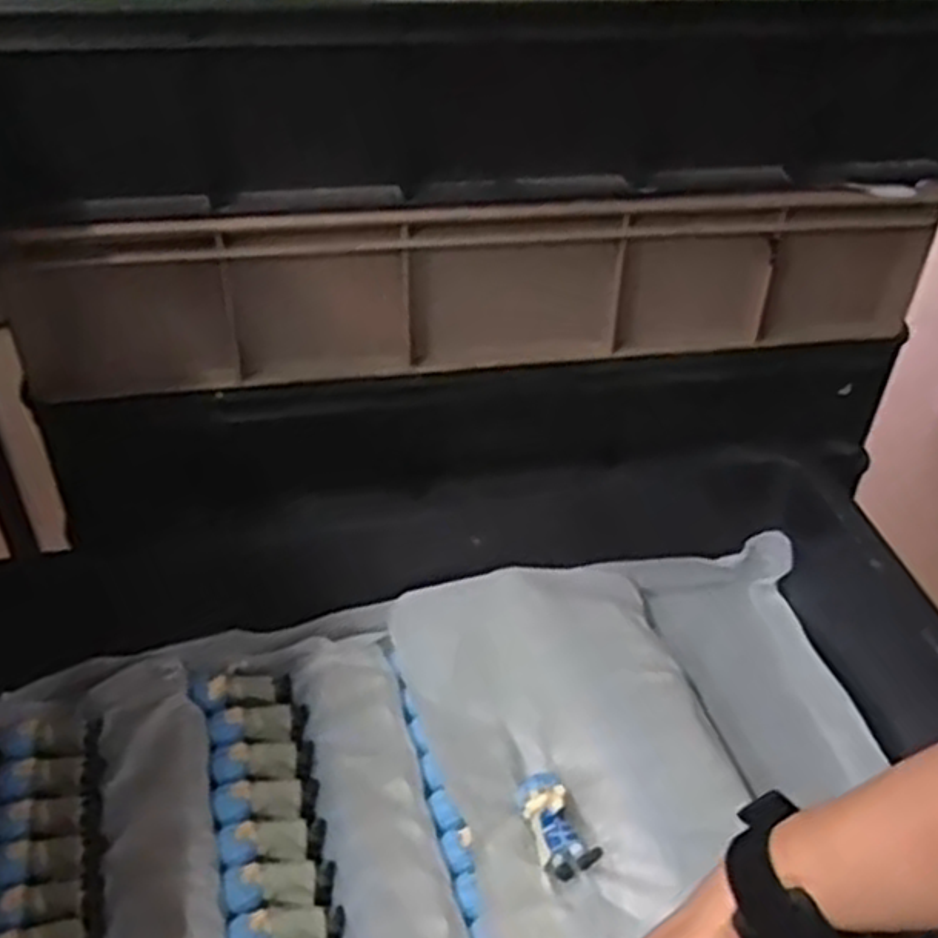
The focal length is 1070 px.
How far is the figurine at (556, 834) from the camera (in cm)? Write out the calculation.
Opposite edges: (529, 775), (585, 872)
Actual size ≈ 6.4 cm
Size in the image = √((585 − 529)² + (872 − 775)²) = 112 px
Distance from the camera = focal length × actual size ÷ size in the image = 1070 × 6.4 ÷ 112 = 61.1 cm
